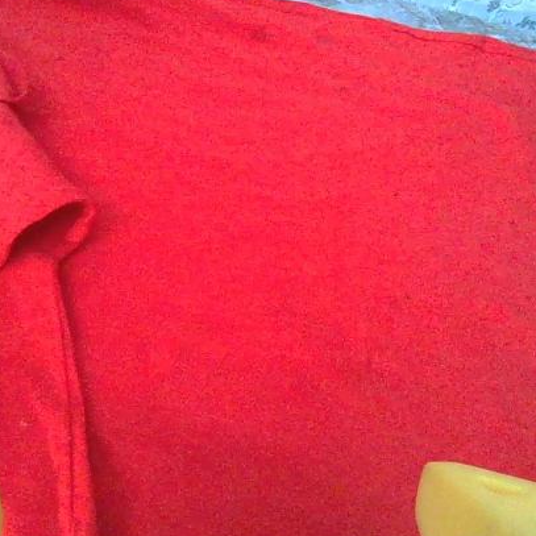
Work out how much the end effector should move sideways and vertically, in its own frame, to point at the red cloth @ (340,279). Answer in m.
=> 0.065 m right / 0.026 m down
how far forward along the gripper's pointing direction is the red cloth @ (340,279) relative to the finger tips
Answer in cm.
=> 15.7 cm
